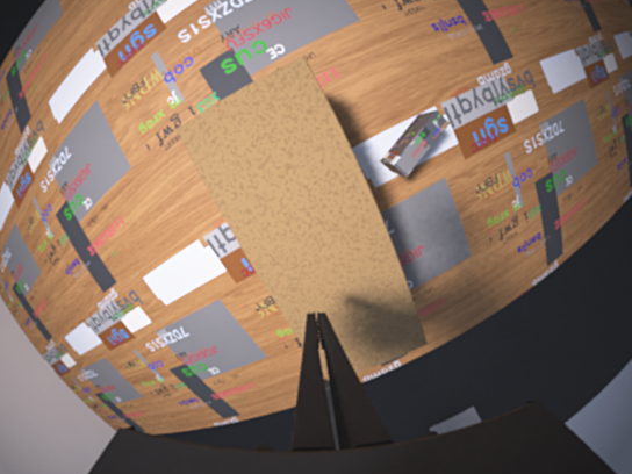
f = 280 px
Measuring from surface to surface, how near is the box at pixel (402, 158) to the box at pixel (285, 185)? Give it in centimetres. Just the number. 4
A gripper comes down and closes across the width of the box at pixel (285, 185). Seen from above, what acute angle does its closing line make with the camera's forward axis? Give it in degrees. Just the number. 64
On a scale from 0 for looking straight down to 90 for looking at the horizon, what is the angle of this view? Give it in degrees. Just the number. 19
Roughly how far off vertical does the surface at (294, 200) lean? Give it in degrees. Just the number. 90
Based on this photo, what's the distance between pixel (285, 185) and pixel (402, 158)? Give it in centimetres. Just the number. 12
